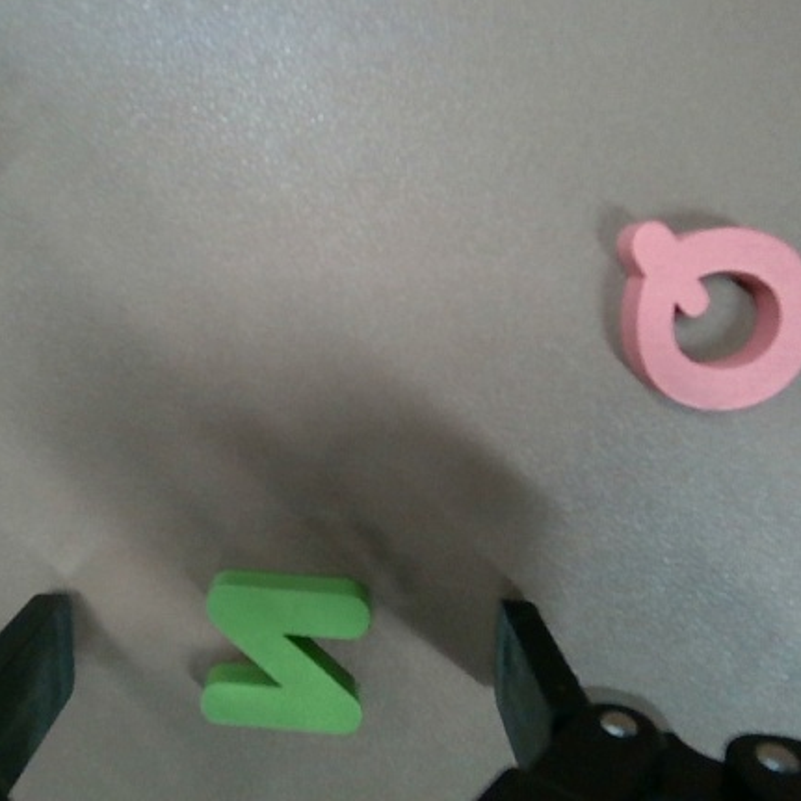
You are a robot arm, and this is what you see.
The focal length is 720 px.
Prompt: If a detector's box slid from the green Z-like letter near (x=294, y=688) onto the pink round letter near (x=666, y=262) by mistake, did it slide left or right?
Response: right

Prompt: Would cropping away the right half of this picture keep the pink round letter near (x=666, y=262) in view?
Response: no

